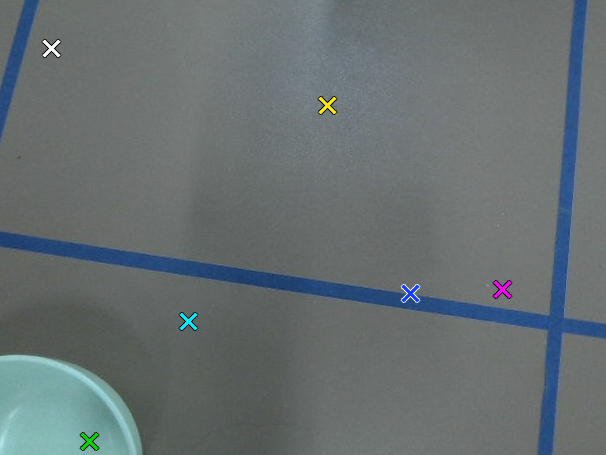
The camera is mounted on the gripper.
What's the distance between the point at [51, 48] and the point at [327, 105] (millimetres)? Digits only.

199

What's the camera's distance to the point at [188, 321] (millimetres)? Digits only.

306

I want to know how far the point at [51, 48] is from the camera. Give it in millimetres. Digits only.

327

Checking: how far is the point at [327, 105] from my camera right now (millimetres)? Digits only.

327

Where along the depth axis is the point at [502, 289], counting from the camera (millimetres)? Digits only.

315

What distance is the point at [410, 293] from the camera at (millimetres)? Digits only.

313

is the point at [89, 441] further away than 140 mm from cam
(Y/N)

Y

